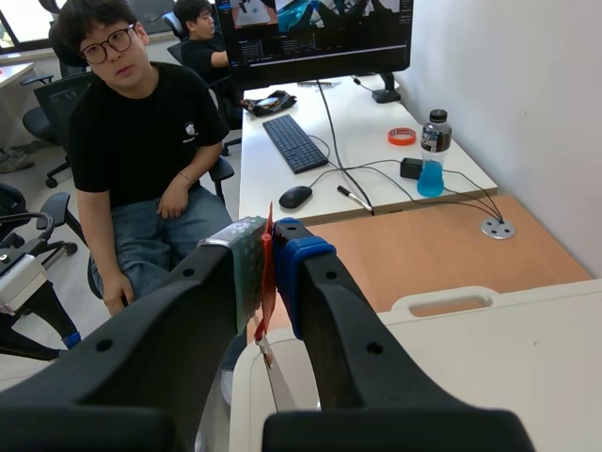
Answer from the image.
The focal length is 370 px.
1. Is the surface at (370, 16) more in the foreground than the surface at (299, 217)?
no
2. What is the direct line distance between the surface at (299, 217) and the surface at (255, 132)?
55.8 centimeters
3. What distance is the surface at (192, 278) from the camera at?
8.7 centimeters
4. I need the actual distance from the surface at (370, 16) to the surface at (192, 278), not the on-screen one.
125.0 centimeters
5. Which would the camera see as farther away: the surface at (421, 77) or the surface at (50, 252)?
the surface at (50, 252)
